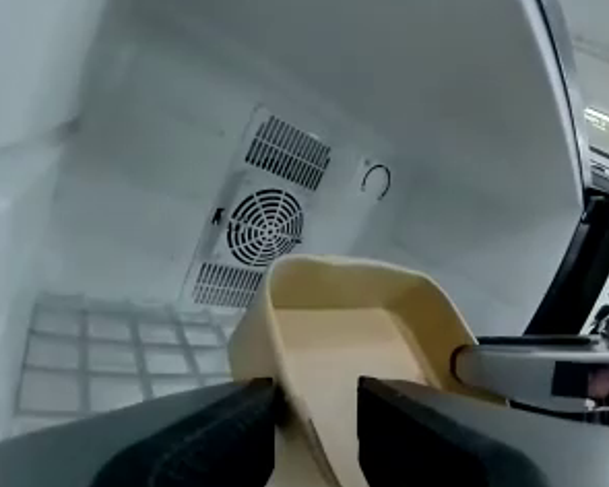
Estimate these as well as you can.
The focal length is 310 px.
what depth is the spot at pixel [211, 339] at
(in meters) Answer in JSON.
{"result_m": 0.246}
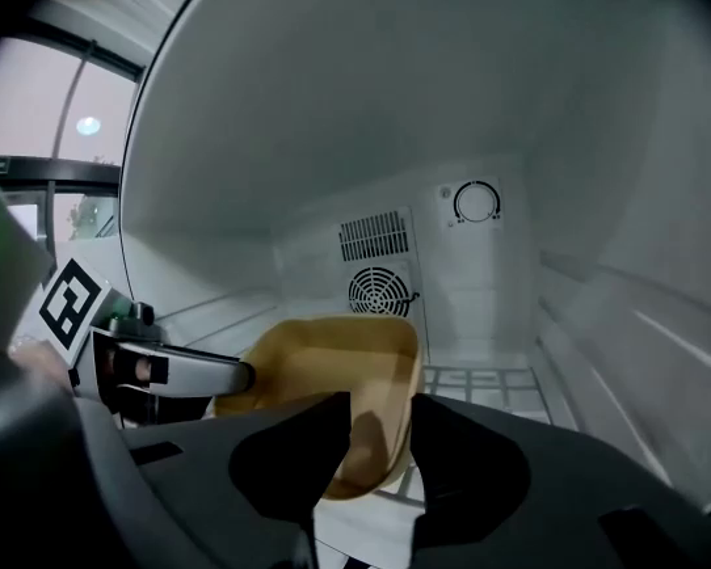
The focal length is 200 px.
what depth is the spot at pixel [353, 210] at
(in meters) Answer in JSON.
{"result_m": 0.238}
